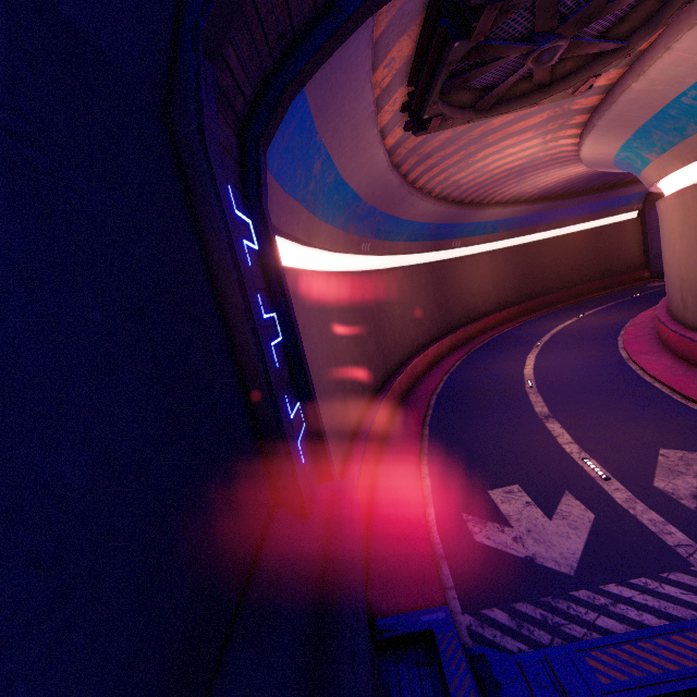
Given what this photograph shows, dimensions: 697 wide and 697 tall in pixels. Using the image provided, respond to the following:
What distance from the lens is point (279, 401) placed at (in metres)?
3.60

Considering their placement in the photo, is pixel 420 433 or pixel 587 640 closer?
pixel 587 640

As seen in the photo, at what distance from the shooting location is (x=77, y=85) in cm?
197

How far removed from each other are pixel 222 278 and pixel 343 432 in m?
9.22

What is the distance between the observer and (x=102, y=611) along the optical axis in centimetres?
137

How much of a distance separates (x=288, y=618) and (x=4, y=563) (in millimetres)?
2078

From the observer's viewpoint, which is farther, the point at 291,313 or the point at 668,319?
the point at 668,319

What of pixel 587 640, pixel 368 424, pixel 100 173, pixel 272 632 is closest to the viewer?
pixel 100 173

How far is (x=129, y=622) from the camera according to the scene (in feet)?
4.84

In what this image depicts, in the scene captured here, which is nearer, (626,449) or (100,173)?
(100,173)

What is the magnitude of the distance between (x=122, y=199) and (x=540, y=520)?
1058cm

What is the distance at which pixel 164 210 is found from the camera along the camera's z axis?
2.66 m

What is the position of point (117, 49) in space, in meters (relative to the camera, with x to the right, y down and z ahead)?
(-1.60, -2.07, 2.42)

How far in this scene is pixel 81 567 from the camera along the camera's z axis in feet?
4.33

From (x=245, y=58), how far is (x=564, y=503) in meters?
11.5

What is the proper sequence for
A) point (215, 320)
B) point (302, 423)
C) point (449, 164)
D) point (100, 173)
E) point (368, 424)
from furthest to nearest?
point (449, 164)
point (368, 424)
point (302, 423)
point (215, 320)
point (100, 173)

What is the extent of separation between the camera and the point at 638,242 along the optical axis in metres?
42.4

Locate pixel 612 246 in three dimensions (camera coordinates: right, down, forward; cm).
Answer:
(3202, -1234, 4225)

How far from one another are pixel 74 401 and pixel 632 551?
1015cm

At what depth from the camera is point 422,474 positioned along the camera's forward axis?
12.2 metres

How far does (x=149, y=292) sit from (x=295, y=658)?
2.60 metres

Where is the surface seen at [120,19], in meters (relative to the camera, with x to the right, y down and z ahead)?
(-1.56, -2.26, 2.39)

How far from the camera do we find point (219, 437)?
2.69 m
